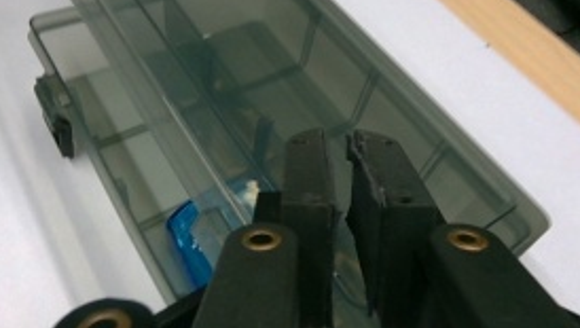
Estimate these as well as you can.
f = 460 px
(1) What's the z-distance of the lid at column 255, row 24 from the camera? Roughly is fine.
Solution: Close to 11 in.
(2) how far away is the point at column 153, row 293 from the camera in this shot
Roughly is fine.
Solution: The camera is 7 in from the point at column 153, row 293.
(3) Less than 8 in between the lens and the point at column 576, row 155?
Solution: no
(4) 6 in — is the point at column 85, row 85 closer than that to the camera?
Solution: no
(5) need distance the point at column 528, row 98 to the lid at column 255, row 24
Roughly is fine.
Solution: ~7 in
